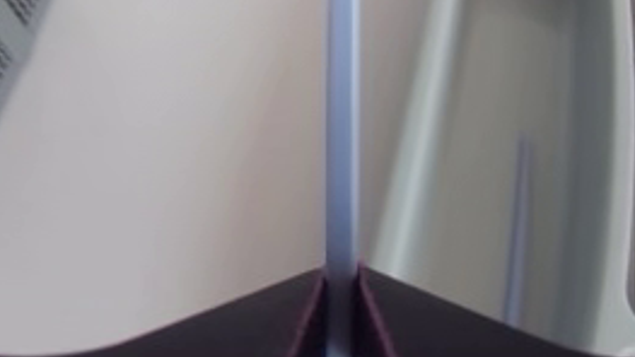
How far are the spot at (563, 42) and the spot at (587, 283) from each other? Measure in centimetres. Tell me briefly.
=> Just about 14.9 centimeters.
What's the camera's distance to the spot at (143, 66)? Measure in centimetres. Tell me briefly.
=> About 30.1 centimeters.
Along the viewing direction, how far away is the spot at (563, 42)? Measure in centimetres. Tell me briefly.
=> I'd estimate 27.3 centimeters.
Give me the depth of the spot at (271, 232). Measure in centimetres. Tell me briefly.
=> 25.1 centimeters or so.
